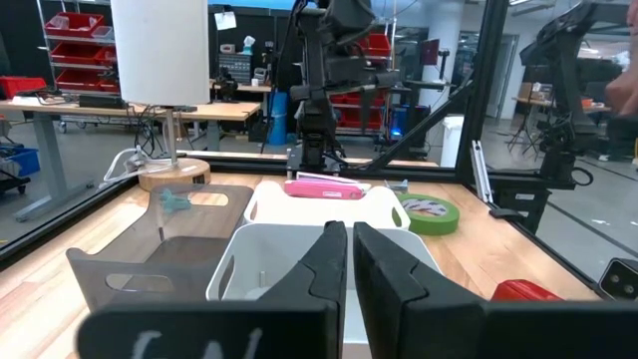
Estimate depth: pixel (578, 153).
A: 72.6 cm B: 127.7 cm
A

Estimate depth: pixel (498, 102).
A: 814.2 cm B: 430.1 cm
B

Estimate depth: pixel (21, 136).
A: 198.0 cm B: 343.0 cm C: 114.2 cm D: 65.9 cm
B

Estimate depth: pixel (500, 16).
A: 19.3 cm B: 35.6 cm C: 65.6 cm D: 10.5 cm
C

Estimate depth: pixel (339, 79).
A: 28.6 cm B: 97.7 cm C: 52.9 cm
C

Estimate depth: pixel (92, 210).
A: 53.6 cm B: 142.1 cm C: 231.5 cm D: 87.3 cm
A

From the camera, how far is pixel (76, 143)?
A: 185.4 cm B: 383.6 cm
B

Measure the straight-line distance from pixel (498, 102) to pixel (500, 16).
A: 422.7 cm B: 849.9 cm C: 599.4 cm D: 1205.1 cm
A

